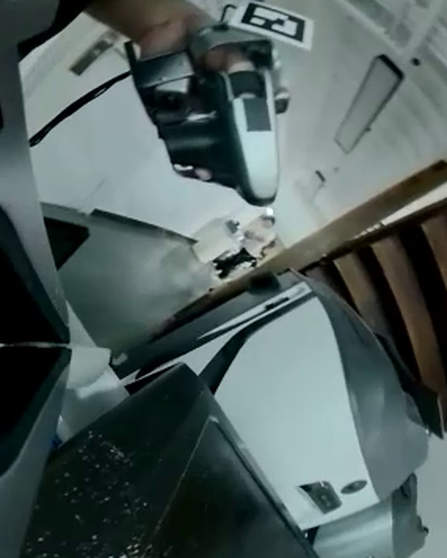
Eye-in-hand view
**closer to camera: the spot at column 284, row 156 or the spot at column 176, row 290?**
the spot at column 176, row 290

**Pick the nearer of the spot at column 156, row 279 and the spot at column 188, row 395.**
the spot at column 188, row 395

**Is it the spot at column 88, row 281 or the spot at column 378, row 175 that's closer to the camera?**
the spot at column 88, row 281

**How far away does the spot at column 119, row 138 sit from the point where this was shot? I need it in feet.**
5.5 ft

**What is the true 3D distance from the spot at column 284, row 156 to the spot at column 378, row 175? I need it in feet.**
4.4 ft

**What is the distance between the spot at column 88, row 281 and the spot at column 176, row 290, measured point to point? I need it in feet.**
4.2 ft

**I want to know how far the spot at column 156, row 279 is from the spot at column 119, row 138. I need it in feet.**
4.4 ft

